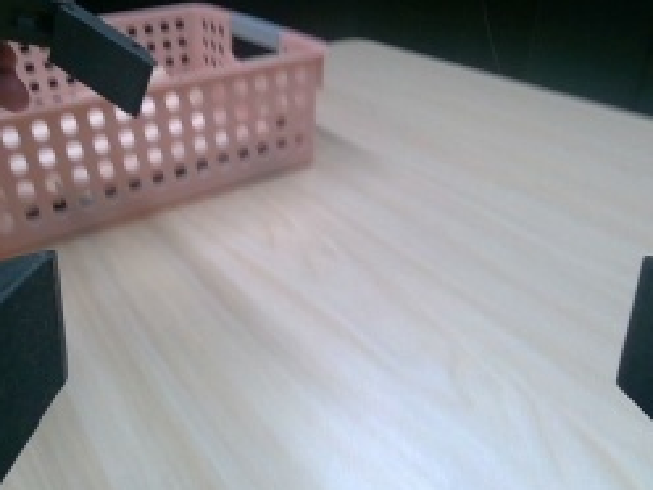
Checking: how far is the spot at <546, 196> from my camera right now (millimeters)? Roughly 382 millimeters from the viewpoint.
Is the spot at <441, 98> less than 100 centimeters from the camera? Yes
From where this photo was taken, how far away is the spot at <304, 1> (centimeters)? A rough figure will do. 137 centimeters from the camera.
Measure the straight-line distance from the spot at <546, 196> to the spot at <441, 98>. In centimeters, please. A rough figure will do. 20 centimeters
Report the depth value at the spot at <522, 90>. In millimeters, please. About 567 millimeters.
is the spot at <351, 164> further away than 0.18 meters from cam Yes
